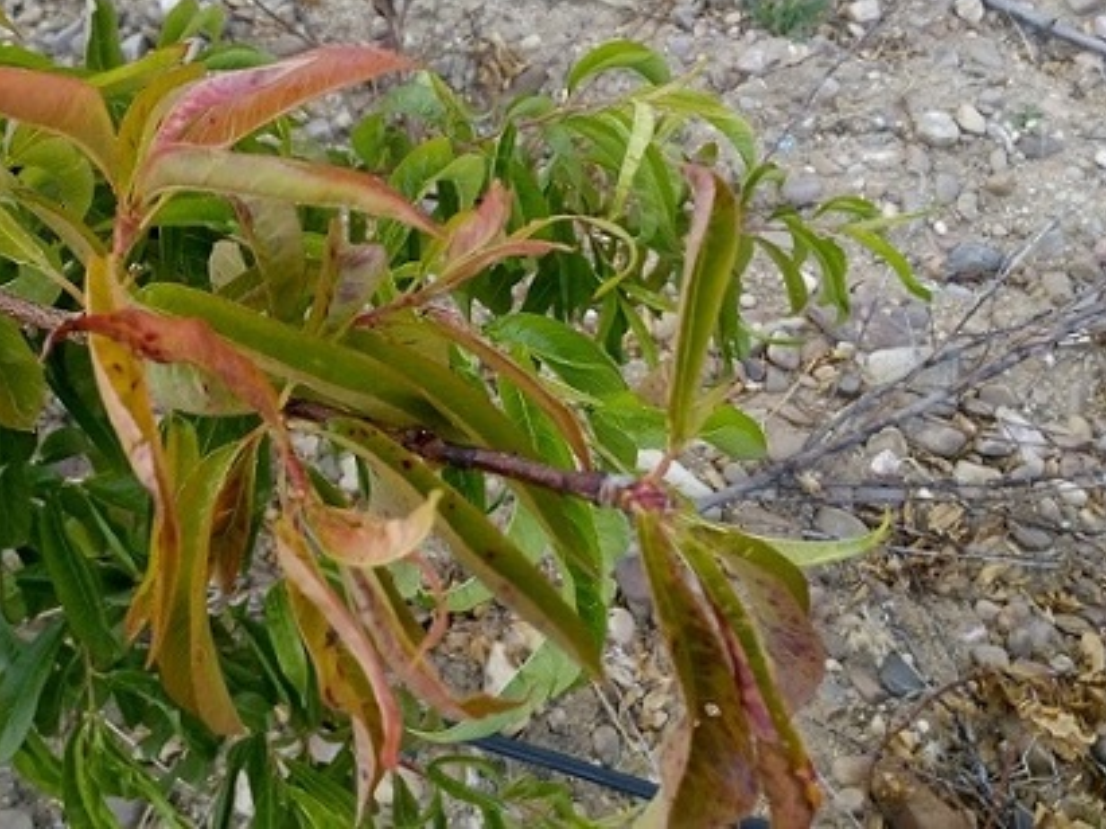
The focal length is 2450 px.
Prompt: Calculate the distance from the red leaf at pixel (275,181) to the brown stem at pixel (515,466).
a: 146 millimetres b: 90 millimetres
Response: a

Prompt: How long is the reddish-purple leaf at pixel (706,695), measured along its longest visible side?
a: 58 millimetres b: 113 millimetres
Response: b

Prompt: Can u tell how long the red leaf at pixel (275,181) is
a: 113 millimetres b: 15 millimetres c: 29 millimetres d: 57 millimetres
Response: a

